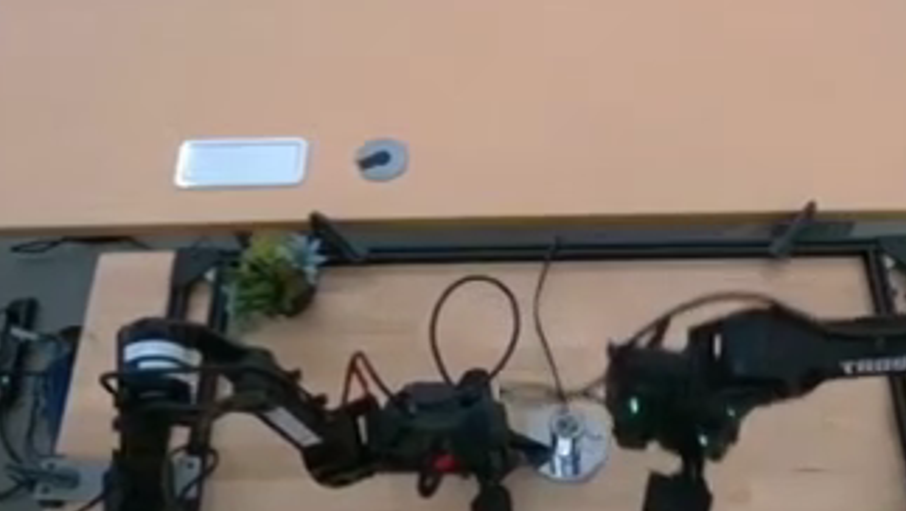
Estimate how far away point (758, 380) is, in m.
0.702
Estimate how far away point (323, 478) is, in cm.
93.2
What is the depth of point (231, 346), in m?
0.767
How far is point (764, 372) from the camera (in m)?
0.693
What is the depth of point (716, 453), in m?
0.853
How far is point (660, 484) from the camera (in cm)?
83.2
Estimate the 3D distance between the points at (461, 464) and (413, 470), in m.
0.053
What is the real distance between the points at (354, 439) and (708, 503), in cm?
36.7
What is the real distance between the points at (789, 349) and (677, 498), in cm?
19.7
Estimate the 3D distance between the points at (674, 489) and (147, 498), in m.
0.522
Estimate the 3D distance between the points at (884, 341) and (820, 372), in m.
0.053
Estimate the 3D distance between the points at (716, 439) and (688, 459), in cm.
4.9
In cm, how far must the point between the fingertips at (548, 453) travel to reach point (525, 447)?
3.0
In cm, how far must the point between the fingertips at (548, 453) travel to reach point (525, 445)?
3.4
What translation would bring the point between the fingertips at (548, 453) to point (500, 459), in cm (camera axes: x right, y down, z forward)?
-5.4, 0.2, -5.8
